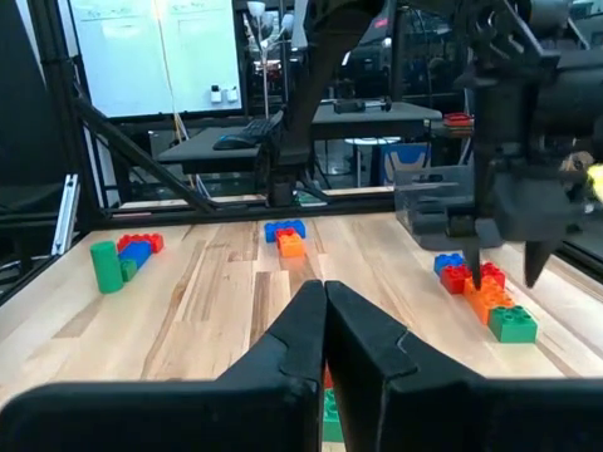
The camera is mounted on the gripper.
Does the surface at (x=146, y=62) appear deeper in the image than the surface at (x=165, y=175)? yes
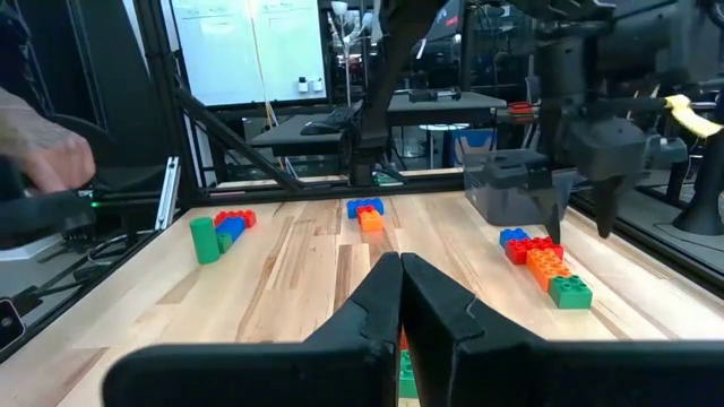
Does the surface at (x=545, y=44) appear deeper in the image than the surface at (x=339, y=228)? no
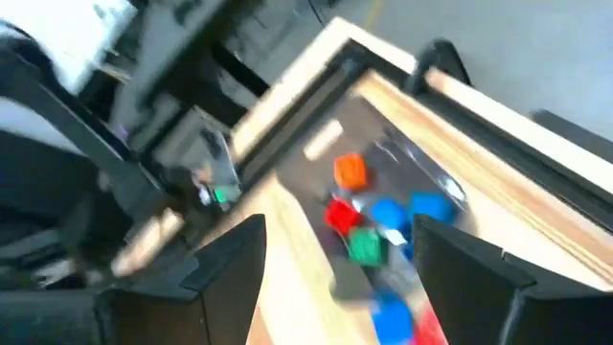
Does the surface at (x=596, y=31) appear deeper in the image than the surface at (x=489, y=279)? yes
